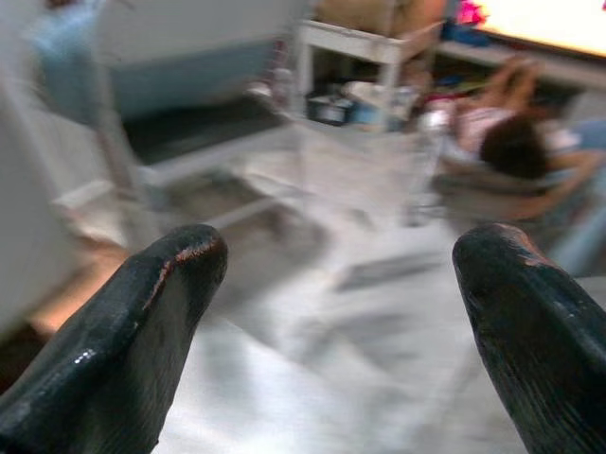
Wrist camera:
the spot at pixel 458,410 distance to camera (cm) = 79.9
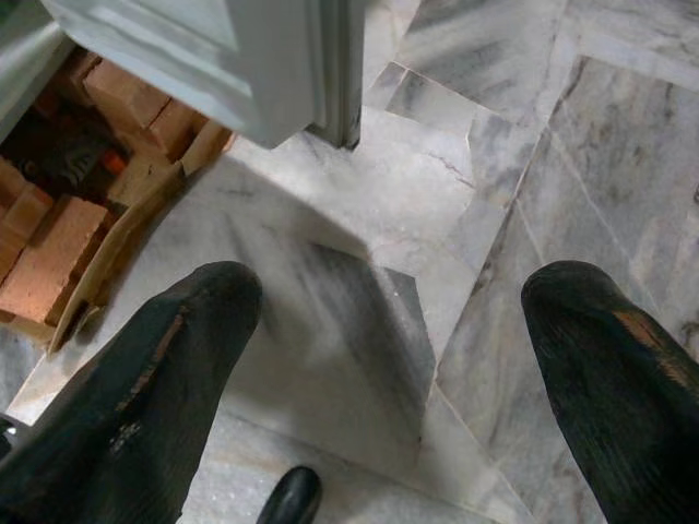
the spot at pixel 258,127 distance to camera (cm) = 46.9
